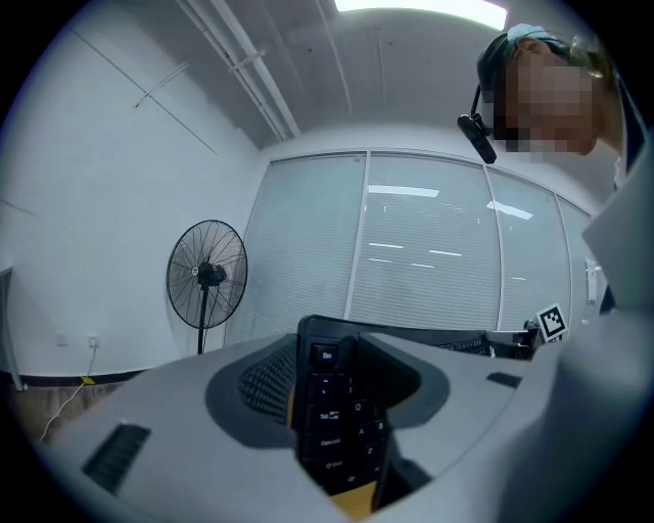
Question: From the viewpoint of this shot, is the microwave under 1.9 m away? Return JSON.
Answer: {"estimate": null}

